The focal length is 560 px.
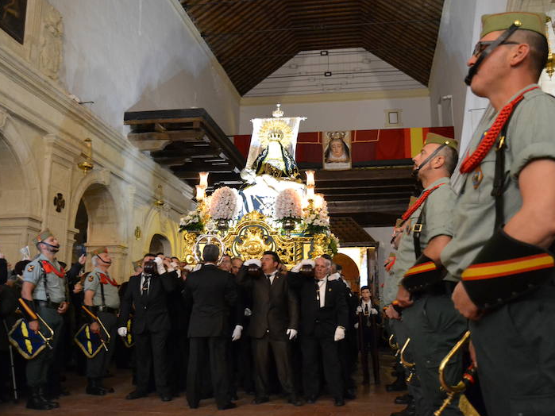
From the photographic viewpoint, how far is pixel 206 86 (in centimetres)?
1832

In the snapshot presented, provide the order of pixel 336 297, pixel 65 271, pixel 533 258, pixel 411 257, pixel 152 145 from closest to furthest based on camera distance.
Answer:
1. pixel 533 258
2. pixel 411 257
3. pixel 336 297
4. pixel 65 271
5. pixel 152 145

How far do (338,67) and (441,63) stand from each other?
5.74 m

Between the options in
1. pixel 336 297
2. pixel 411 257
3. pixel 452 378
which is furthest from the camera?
pixel 336 297

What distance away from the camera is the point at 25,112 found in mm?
8565

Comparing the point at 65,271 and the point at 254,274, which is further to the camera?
the point at 65,271

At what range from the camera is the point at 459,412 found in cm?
229

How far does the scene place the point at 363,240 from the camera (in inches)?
817

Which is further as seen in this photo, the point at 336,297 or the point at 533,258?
the point at 336,297

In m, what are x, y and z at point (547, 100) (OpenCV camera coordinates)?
(0.71, -0.28, 1.43)

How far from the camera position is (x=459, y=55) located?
13.7 meters

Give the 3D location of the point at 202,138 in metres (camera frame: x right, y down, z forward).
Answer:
(-1.64, -1.53, 12.29)

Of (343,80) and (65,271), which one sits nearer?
(65,271)

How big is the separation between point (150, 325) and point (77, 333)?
1.11 meters

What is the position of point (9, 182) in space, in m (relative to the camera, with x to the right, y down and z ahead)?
(-4.13, -0.40, 8.71)

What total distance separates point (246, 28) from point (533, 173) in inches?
708

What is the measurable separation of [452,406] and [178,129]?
35.0 feet

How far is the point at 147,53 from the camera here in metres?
13.6

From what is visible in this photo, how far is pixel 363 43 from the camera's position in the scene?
70.4 feet

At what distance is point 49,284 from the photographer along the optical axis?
5.66 metres

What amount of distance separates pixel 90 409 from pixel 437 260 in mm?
4184

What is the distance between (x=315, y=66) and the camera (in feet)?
74.0

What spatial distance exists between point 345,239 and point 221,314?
15.6m
